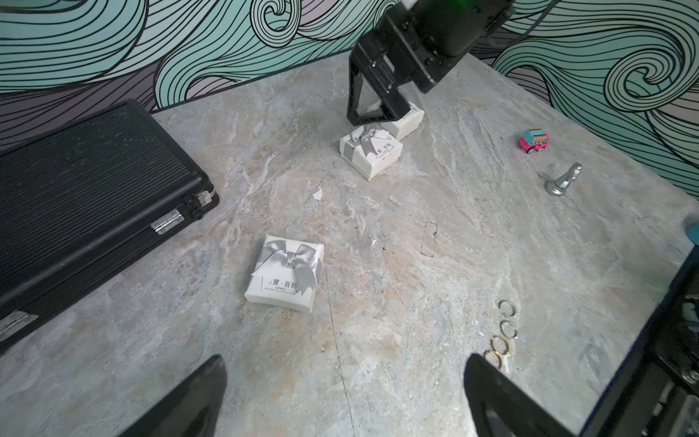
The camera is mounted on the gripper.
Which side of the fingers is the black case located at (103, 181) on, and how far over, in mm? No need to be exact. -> Left: 298 mm.
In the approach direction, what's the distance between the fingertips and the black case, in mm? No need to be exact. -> 229 mm.
